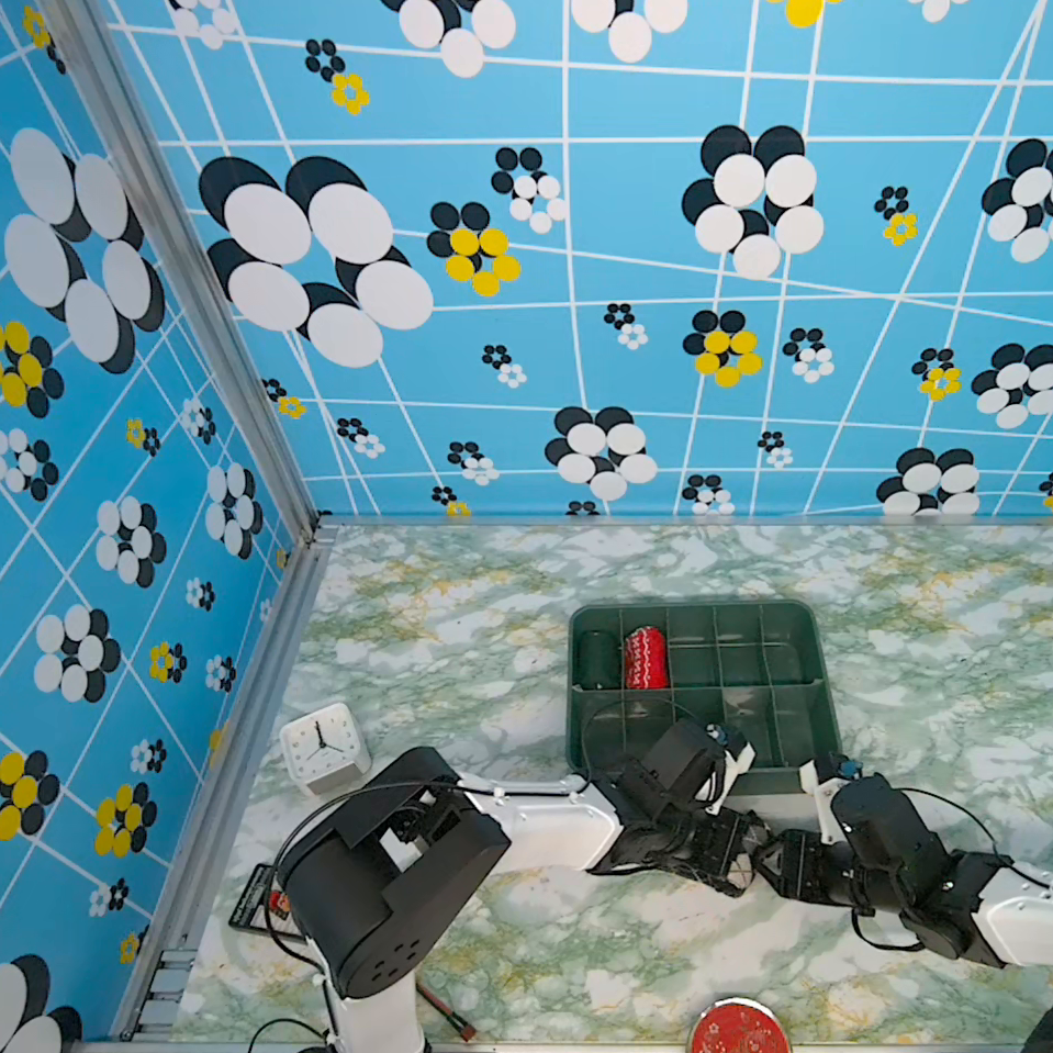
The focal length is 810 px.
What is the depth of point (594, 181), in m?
0.89
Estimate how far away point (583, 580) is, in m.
1.16
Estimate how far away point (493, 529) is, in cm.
121.7
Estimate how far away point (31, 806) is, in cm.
73.1
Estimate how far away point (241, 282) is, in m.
0.97
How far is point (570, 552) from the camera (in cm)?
119.2
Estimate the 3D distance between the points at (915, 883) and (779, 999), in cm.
22.6
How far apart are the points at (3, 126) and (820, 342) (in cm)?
85.2
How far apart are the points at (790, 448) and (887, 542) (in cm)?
20.5
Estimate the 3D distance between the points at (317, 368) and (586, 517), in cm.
43.4
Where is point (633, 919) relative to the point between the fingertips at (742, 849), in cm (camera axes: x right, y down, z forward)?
-12.1, 6.3, -3.7
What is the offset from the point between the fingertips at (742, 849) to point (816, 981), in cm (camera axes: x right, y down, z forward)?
6.5, 11.0, -7.5
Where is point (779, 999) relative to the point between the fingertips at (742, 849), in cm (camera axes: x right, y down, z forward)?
2.5, 12.3, -8.7
